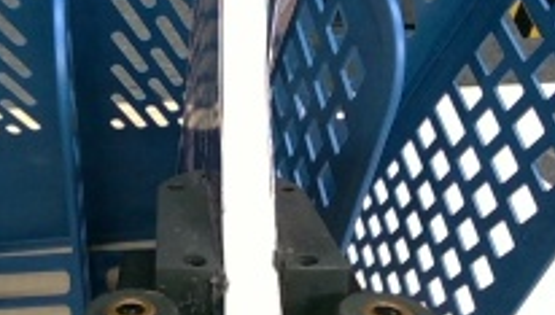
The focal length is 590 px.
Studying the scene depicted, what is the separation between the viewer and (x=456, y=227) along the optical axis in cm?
28.0

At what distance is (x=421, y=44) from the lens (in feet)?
0.904

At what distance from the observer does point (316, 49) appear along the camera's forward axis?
0.693 feet

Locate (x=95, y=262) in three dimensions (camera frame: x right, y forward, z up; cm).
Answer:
(-12.2, 37.6, -7.0)

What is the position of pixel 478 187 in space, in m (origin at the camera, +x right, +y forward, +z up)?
(0.083, 0.264, -0.013)

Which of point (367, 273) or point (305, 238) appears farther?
point (367, 273)

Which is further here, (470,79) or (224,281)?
(470,79)

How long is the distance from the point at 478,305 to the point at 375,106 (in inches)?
5.44

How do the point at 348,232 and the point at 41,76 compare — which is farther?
the point at 41,76

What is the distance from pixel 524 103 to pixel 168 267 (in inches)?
7.60

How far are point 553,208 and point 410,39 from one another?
9.3 cm

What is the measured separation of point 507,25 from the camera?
0.245m

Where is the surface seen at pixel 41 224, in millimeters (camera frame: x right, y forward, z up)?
(-146, 343, -41)

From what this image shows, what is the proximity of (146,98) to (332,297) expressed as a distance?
20.4 centimetres

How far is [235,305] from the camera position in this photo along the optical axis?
0.078m

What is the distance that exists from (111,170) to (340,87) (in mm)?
168

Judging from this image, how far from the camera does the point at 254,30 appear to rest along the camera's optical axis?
0.094m

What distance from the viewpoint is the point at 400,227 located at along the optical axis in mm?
327

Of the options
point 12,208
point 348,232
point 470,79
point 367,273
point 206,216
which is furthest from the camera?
point 367,273

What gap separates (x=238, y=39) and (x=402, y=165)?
23.7 centimetres

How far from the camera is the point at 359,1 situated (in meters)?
0.172

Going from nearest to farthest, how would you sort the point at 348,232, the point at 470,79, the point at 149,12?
the point at 348,232
the point at 149,12
the point at 470,79

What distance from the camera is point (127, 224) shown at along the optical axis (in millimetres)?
368
